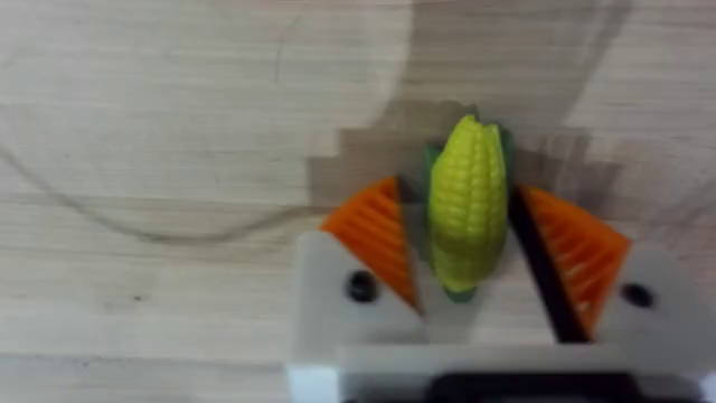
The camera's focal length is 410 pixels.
Input: Is the point at 312,158 less than 14 inches out from the lens?
Output: yes
Input: Is the point at 363,30 less than 3.1 inches out from the lens?
Output: no
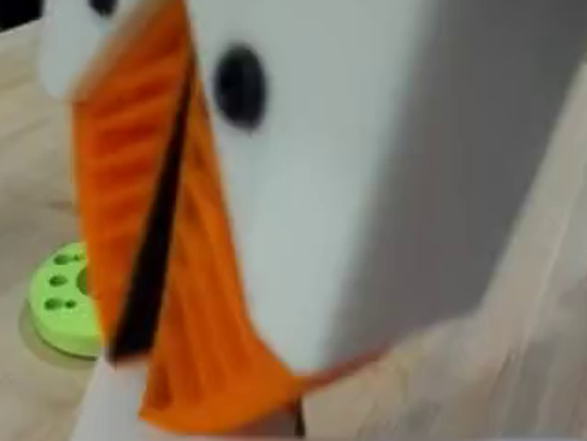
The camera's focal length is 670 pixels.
Input: Is the point at 145,2 less than 2 inches out from the lens?
Output: no
Input: Is the point at 271,308 less than 2.3 inches out from the lens?
Output: no
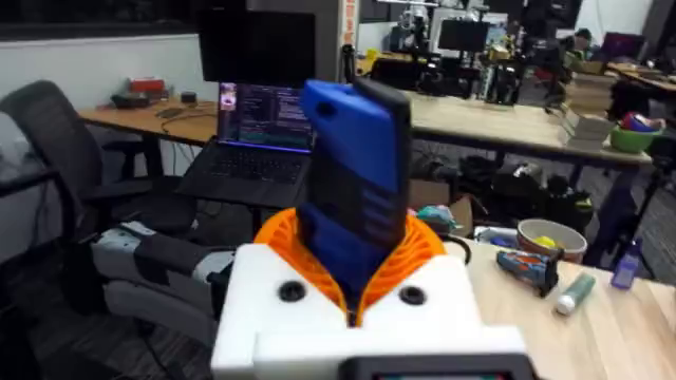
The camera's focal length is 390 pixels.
Input: Is the point at 633,103 less than 80 inches out from the lens?
Output: no
Input: Is the point at 437,27 less than 100 inches out from the lens?
Output: no
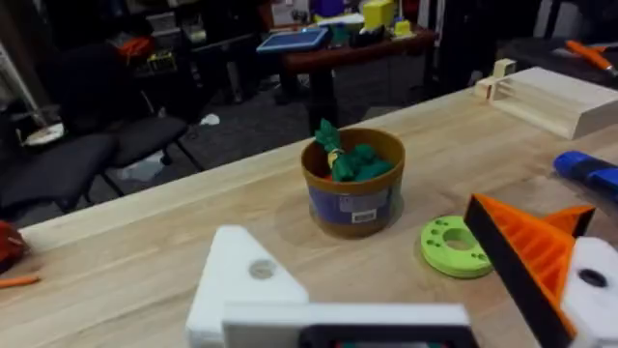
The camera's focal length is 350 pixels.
Input: Is the point at 245,148 less than 53 inches out from the lens?
Output: no
Input: Is the point at 164,216 less than 50 inches out from the lens?
Output: yes
